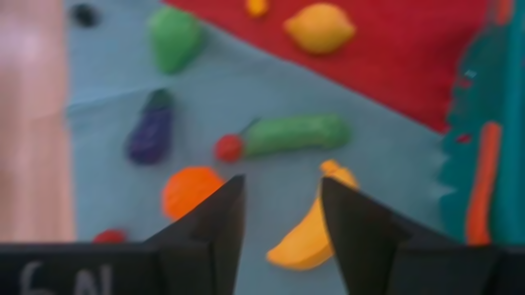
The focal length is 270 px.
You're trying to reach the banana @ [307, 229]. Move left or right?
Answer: Right
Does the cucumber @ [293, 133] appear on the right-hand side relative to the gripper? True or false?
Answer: True
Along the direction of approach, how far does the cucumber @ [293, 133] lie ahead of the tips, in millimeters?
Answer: 114 millimetres
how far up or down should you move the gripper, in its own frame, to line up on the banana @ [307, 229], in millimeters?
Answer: 72 millimetres down
